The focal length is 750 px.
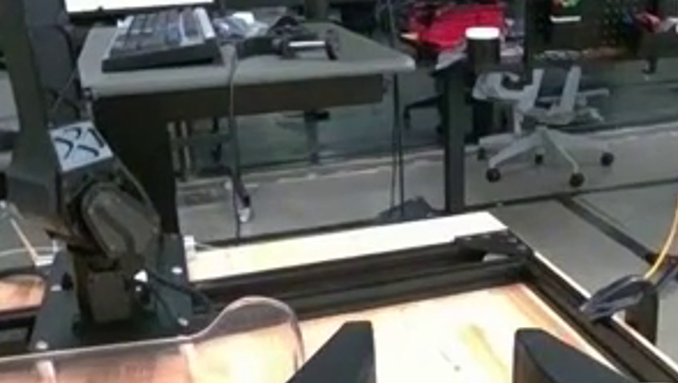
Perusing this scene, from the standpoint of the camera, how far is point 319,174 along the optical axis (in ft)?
11.875

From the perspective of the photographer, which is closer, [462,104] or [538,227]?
[462,104]

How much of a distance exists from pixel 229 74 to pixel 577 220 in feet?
7.568

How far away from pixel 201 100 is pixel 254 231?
204.7 centimetres

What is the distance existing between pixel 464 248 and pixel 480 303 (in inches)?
3.34

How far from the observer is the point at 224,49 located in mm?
1077

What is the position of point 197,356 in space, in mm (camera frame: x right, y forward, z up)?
(-111, 595, -131)

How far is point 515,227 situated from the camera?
295.7 cm

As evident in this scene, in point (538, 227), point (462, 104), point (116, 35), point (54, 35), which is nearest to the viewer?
point (54, 35)

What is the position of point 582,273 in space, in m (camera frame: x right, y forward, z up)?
(0.854, 2.541, -0.286)

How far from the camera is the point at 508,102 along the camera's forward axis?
3461 mm

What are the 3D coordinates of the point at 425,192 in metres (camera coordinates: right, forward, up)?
(0.374, 3.162, -0.006)

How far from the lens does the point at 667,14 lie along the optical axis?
2297 millimetres

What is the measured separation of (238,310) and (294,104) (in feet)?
1.444

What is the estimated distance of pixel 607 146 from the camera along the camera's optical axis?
11.714 feet

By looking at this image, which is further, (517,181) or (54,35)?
(517,181)

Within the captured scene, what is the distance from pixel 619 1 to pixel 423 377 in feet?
6.421

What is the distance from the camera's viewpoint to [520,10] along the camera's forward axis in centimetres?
233.4

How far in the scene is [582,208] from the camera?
3.096 m

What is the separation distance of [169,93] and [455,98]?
1.802 metres

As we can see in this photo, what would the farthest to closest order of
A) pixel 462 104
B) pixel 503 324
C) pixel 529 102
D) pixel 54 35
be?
pixel 529 102, pixel 462 104, pixel 503 324, pixel 54 35

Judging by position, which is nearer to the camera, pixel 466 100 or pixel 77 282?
pixel 77 282

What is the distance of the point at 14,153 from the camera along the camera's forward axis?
57.4 centimetres
